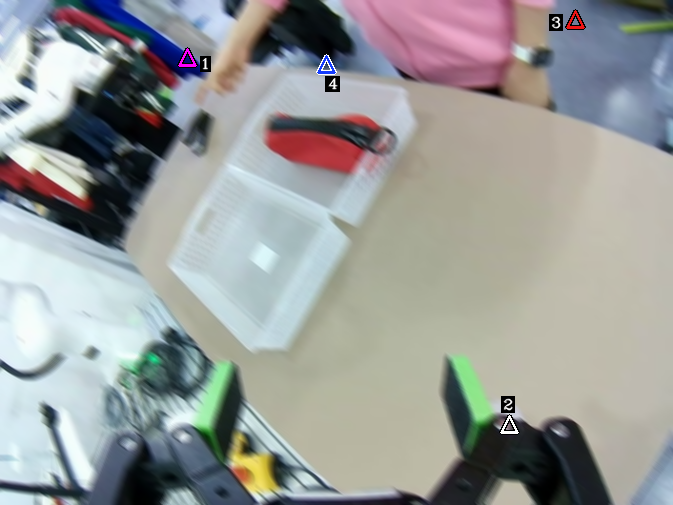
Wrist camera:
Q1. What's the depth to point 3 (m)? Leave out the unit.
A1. 1.40

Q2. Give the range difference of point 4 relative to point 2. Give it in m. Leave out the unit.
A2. 2.00

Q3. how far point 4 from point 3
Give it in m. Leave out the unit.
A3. 1.46

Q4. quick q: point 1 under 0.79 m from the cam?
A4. no

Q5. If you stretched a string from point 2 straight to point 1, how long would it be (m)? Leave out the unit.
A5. 2.15

